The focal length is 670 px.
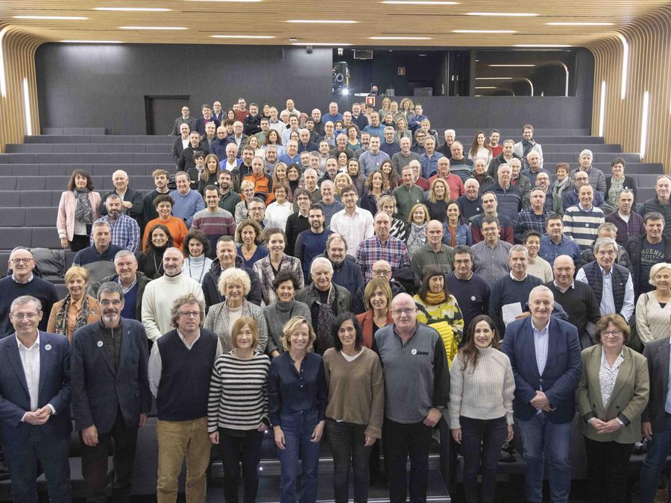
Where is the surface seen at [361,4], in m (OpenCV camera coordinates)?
(0.36, -3.31, 9.00)

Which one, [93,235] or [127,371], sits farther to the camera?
[93,235]

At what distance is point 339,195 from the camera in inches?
242

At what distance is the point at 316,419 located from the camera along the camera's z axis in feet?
12.0

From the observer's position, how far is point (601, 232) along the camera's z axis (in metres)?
4.87

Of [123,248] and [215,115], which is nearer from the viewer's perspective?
[123,248]

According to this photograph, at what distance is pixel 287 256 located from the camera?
4569mm

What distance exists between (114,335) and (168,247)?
1.50 m

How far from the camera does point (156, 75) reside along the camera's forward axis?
44.0 feet

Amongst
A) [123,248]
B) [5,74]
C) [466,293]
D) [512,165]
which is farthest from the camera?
[5,74]

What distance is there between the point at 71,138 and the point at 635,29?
32.0 ft

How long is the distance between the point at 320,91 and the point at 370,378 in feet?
35.0

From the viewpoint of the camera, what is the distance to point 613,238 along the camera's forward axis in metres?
4.76

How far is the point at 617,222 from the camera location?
5.52m

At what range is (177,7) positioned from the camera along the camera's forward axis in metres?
9.29

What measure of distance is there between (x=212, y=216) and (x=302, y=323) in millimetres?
2292

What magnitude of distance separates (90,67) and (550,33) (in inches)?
340

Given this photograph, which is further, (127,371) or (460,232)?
(460,232)

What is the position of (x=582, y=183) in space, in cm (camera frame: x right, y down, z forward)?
(224, -61, 602)

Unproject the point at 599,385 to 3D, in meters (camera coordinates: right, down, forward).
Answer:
(1.43, 0.73, 3.60)

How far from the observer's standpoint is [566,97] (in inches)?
527

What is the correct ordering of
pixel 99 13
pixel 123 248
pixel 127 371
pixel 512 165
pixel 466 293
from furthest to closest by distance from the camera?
pixel 99 13
pixel 512 165
pixel 123 248
pixel 466 293
pixel 127 371

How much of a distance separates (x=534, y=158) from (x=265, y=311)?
12.8 ft
